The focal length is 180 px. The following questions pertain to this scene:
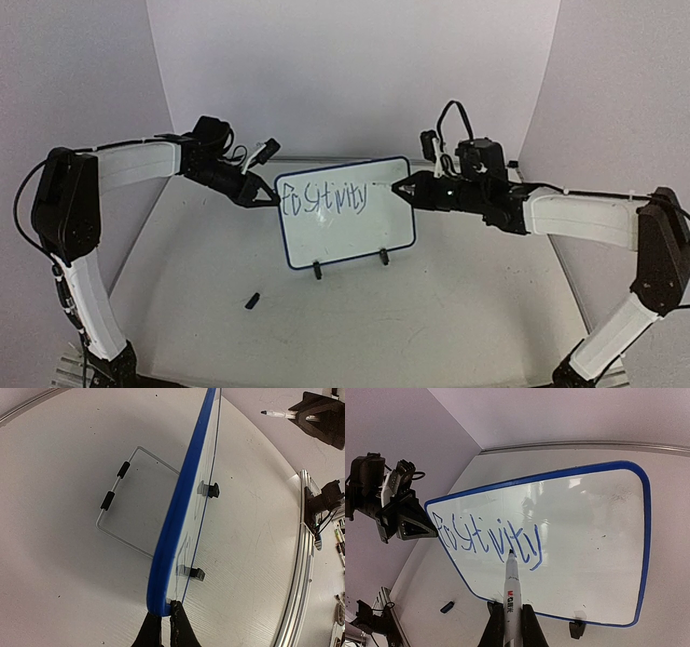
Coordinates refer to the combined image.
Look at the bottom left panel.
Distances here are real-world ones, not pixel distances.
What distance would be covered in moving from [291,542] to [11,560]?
598 mm

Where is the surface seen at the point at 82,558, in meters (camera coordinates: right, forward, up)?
(-0.111, 0.216, -0.057)

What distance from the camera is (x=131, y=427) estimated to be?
0.326 meters

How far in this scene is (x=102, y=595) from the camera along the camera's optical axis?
0.210 meters

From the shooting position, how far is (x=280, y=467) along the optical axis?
55.0cm

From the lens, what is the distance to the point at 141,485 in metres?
0.289

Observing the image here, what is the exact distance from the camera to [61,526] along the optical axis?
0.713 feet

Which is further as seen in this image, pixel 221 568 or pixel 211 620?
pixel 221 568

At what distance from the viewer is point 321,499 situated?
0.463 meters

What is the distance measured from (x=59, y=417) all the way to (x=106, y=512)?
21.3 centimetres

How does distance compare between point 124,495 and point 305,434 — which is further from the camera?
point 305,434

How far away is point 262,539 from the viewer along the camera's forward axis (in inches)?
14.61

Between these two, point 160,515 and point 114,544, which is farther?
point 160,515

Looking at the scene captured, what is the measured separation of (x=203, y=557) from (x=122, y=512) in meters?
0.147

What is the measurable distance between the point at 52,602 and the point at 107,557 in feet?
0.321

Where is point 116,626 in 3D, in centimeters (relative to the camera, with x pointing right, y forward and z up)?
(-6.7, 20.2, -14.6)

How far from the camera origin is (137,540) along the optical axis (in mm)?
256
